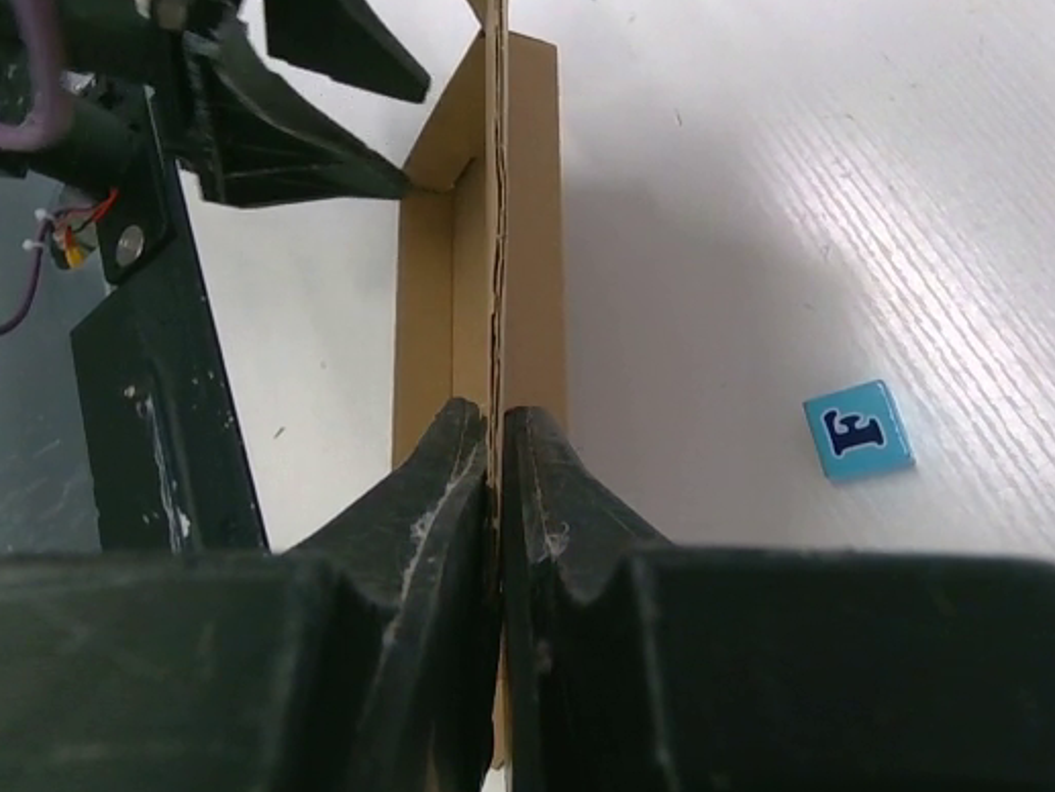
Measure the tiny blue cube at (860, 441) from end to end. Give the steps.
Real size ~ 3.1 cm
Endpoints: (845, 391), (871, 476)
Apparent size = sqrt((871 - 845)**2 + (476 - 391)**2) = 89 px
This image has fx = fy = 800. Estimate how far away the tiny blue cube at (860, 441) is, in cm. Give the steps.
Distance from the camera = focal length * real size / apparent size = 800 * 3.1 / 89 = 27.9 cm
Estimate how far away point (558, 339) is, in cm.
25.0
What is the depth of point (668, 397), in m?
0.34
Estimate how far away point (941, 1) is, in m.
0.32
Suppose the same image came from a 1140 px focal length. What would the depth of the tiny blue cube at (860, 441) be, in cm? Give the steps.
Distance from the camera = focal length * real size / apparent size = 1140 * 3.1 / 89 = 39.7 cm
